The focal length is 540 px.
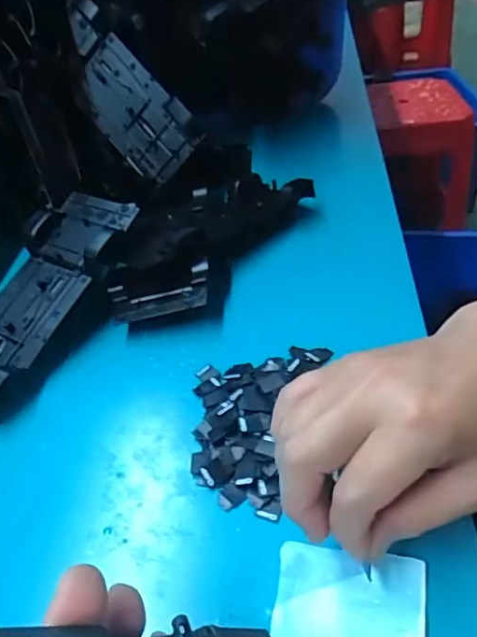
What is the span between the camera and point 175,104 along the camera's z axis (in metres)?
0.49

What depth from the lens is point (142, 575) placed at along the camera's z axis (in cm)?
27.0

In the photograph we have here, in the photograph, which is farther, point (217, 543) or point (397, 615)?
point (217, 543)

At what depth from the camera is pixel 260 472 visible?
0.30 metres

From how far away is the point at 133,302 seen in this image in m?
0.41

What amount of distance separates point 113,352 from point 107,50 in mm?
286

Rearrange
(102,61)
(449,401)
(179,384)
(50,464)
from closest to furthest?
(449,401) < (50,464) < (179,384) < (102,61)

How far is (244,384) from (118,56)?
1.091 ft

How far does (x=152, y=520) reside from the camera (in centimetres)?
29.3

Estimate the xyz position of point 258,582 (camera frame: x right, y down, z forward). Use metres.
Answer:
(0.010, 0.134, 0.264)

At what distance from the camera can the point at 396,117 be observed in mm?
1293

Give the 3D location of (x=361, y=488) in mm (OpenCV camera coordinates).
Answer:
(47, 66, 205)

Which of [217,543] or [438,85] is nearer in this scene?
[217,543]

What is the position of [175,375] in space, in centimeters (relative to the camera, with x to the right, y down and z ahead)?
(-4.5, 4.0, 37.6)

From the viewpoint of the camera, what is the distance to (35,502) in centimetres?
31.3

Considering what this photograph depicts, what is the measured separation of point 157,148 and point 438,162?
1264 mm

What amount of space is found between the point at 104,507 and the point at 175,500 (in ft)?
0.14

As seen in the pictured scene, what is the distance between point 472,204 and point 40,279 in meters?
1.66

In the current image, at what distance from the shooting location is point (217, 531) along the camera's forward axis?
285 mm

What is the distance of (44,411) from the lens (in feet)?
1.18

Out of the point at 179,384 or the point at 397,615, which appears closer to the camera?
the point at 397,615

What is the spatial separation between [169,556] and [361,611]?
0.10 m

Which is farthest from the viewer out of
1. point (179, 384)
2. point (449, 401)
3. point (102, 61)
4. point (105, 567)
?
point (102, 61)
